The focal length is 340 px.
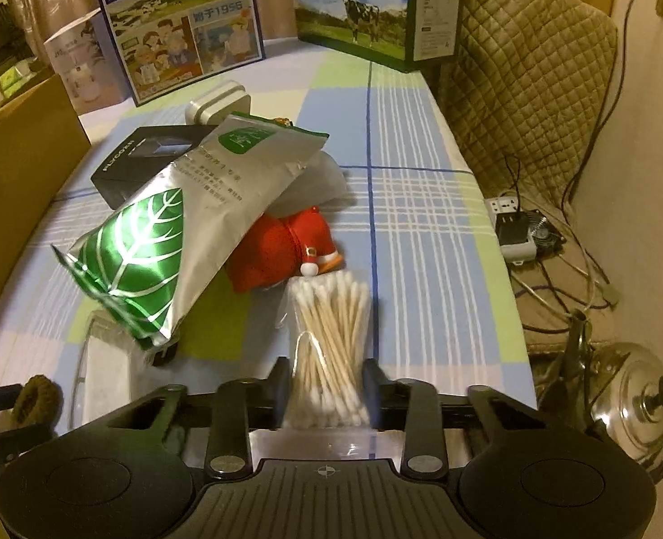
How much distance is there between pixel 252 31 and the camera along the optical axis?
42.8cm

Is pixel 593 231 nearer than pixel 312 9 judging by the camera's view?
No

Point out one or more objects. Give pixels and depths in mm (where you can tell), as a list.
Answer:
- power strip (506, 206)
- cow-print carton (363, 15): 385 mm
- steel kettle (632, 407)
- quilted chair (529, 87): 525 mm
- red Santa toy (286, 249): 188 mm
- black box (142, 164): 241 mm

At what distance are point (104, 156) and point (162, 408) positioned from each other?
412 mm

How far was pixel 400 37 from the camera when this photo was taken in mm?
366

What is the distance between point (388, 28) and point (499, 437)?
481 millimetres

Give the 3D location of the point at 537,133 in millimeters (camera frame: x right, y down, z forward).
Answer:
(447, -301, 593)

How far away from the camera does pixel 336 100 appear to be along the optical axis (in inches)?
14.18

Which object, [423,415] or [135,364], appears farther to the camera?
[135,364]

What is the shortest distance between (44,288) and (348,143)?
1.039 feet

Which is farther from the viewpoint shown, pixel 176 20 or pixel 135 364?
pixel 176 20

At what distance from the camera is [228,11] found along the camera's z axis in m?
0.383

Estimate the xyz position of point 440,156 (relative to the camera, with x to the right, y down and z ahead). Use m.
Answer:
(0.100, -0.104, 0.287)

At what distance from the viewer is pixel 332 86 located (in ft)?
1.266

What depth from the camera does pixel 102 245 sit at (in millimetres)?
133

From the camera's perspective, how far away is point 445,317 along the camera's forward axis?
0.625 ft

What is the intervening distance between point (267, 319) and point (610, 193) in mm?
772

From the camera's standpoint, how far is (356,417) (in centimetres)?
12.2
